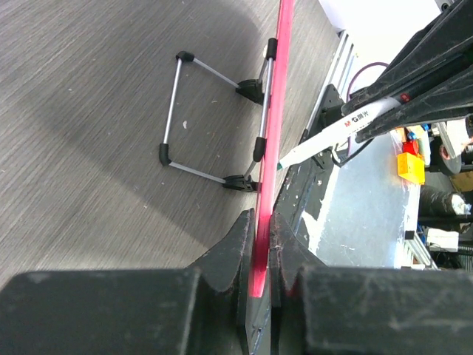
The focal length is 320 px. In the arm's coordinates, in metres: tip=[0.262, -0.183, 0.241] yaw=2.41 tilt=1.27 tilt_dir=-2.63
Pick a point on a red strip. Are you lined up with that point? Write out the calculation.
Red strip: at (270, 175)
Where the gripper would land, going straight down: (88, 240)
Offset right in the image ≈ 0.000 m
Offset up in the image ≈ 0.018 m
Image right, in the arm's axes = (cos(yaw), sin(yaw)) = (cos(2.41), sin(2.41)) = (-0.744, 0.668)
Image up, in the arm's axes = (-sin(yaw), cos(yaw)) = (-0.668, -0.744)
Move = offset right × image right + offset up × image up = 0.000 × (-0.744, 0.668) + 0.018 × (-0.668, -0.744) = (-0.012, -0.013) m
Goal = tip + move = (0.262, -0.183) + (-0.012, -0.013) = (0.250, -0.196) m
Distance to move = √((-0.012)² + (-0.013)²) = 0.018 m
Lined up (within 0.02 m)? 0.018 < 0.02, so yes
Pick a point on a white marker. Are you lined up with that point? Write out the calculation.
White marker: at (358, 120)
Where the gripper would land, going straight down: (88, 240)
Offset right in the image ≈ 0.041 m
Offset up in the image ≈ 0.053 m
Image right, in the arm's axes = (cos(yaw), sin(yaw)) = (cos(2.41), sin(2.41)) = (-0.744, 0.668)
Image up, in the arm's axes = (-sin(yaw), cos(yaw)) = (-0.668, -0.744)
Move = offset right × image right + offset up × image up = 0.041 × (-0.744, 0.668) + 0.053 × (-0.668, -0.744) = (-0.066, -0.012) m
Goal = tip + move = (0.262, -0.183) + (-0.066, -0.012) = (0.196, -0.195) m
Distance to move = √((-0.066)² + (-0.012)²) = 0.067 m
Lined up (within 0.02 m)? 0.067 ≥ 0.02, so no
